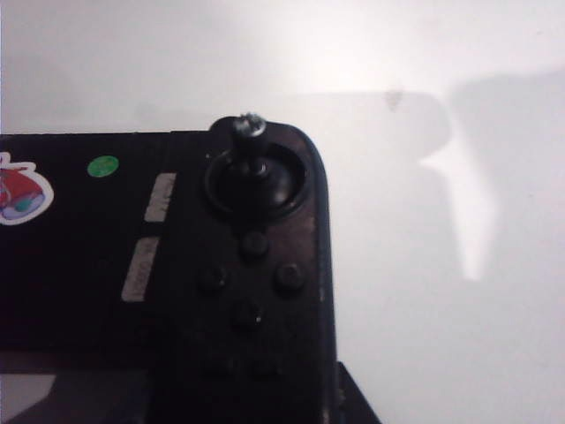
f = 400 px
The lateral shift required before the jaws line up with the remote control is 2.0 centimeters to the left.
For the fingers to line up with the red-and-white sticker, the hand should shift 7.2 centimeters to the left.
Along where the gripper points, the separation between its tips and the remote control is 1.4 centimeters.
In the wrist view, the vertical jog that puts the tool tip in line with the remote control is 2.3 centimeters up.
